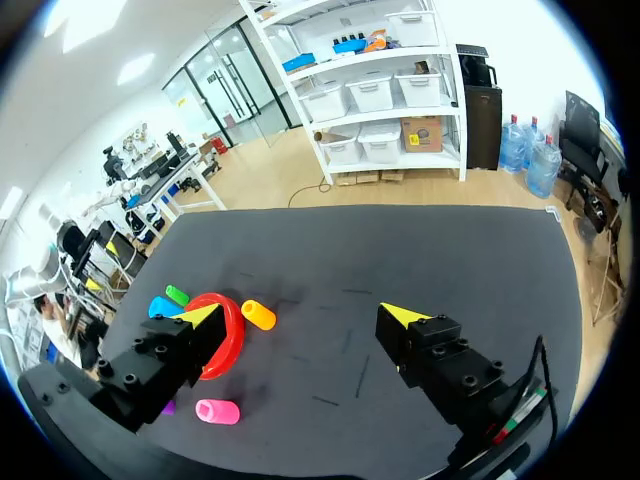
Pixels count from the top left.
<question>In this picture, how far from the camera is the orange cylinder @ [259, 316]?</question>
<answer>It's roughly 0.280 m from the lens.</answer>
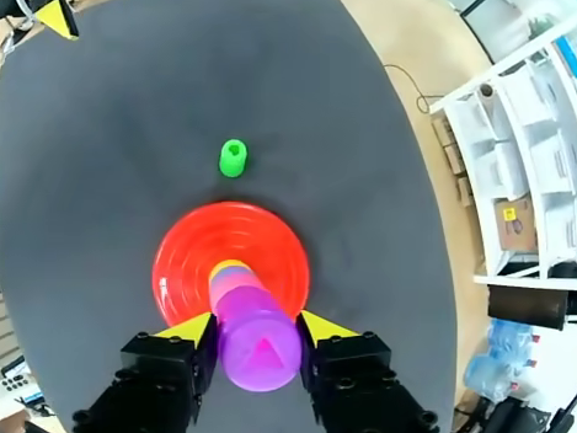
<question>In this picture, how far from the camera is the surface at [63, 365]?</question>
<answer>It's roughly 0.203 m from the lens.</answer>
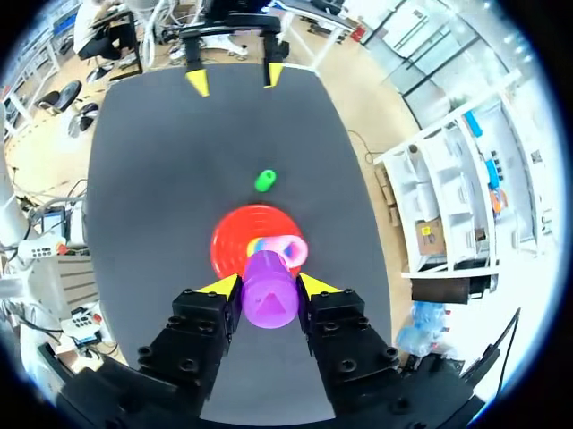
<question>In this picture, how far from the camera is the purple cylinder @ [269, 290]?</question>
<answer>It's roughly 0.081 m from the lens.</answer>
